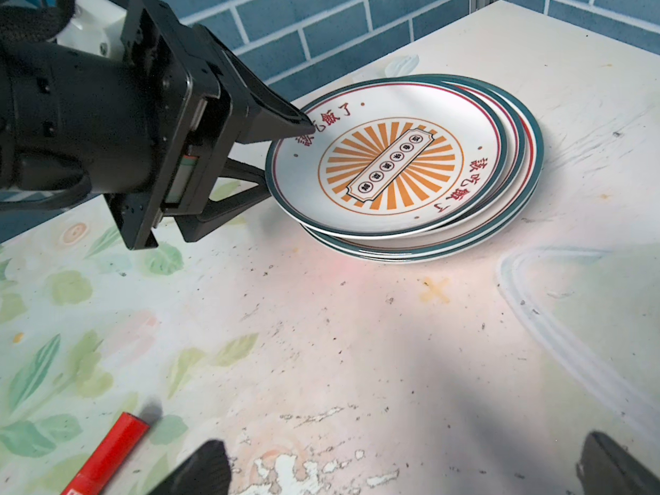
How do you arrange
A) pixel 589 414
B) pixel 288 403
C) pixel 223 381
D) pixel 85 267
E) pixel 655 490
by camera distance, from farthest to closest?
pixel 85 267, pixel 223 381, pixel 288 403, pixel 589 414, pixel 655 490

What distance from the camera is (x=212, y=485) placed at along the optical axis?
93mm

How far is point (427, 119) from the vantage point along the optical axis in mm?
299

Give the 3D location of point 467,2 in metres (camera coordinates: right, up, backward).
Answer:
(0.202, 0.333, -0.495)

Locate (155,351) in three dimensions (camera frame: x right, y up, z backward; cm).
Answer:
(-11.5, -6.7, -27.4)

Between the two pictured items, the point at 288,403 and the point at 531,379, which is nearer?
the point at 531,379

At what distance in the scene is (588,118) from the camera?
0.29 m

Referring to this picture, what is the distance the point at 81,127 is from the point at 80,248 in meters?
0.24

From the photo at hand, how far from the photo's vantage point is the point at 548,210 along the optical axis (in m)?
0.24

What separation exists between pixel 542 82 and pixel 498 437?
0.32 m

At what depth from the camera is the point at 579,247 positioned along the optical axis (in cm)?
21.8

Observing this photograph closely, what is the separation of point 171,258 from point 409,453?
239 mm

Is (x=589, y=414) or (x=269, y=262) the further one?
(x=269, y=262)

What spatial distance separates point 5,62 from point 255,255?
0.567 ft

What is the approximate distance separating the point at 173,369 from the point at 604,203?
12.57 inches

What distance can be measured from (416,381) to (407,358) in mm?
14

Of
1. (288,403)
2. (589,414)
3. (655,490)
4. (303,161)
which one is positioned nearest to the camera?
(655,490)

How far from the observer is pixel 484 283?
0.23 meters

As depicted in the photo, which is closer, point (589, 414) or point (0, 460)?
point (589, 414)

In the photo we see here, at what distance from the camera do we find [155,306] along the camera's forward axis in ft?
0.98

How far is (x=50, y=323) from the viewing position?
0.32 m

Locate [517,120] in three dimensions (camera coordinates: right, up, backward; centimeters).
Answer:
(14.3, 9.0, -25.3)

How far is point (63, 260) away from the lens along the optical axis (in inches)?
14.36
